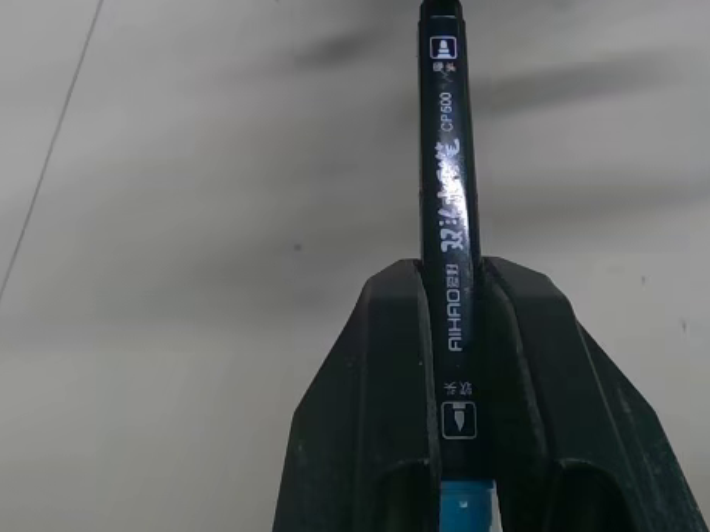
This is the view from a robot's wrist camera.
- Quick one: depth of the spot at pixel <203, 132>? Use a full sentence.
- From the lens, the spot at pixel <203, 132> is about 20.4 cm away.
- The spot at pixel <692, 274> — depth? Use a full sentence.
- The spot at pixel <692, 274> sits 13.4 cm from the camera.
- Looking at this photo, would you say the spot at pixel <568, 192> is nearer to the camera than the spot at pixel <427, 405>?
- no
- between the spot at pixel <444, 322> and the spot at pixel <631, 82> which is further from camera
Use a full sentence.
- When the spot at pixel <444, 322> and the spot at pixel <631, 82> are compared by camera distance, the farther is the spot at pixel <631, 82>.
